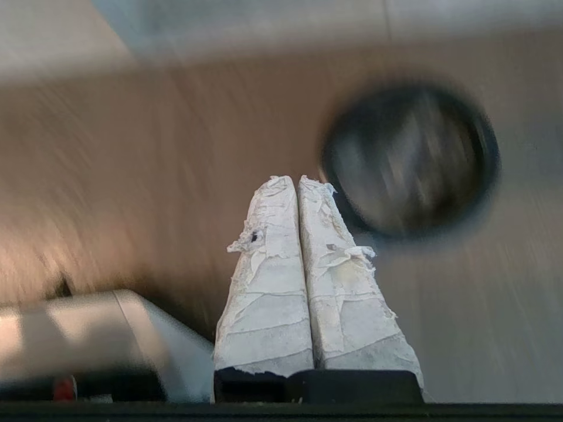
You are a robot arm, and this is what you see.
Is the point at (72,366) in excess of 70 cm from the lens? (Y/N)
N.
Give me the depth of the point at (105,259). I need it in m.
0.803 m.
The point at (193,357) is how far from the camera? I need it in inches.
20.5 in.
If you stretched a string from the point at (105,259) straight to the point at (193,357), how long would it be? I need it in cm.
39.7 cm.
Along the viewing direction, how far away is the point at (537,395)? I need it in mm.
732 mm.
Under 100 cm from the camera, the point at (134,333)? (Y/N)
Y.
